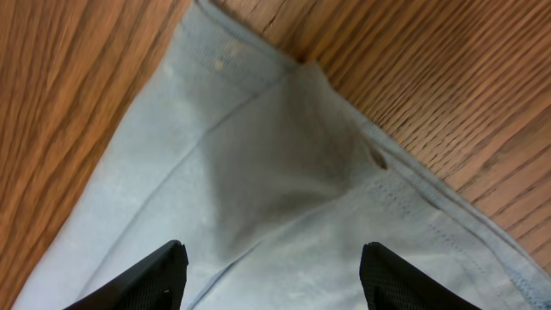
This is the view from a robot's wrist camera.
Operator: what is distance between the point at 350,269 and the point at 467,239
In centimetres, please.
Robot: 5.8 cm
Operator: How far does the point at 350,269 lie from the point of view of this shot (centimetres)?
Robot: 14.7 cm
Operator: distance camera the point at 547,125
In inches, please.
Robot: 4.3 in
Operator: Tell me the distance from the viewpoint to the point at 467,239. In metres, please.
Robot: 0.133 m
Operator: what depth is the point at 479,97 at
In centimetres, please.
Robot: 10.7 cm
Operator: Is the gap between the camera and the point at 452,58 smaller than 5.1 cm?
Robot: no
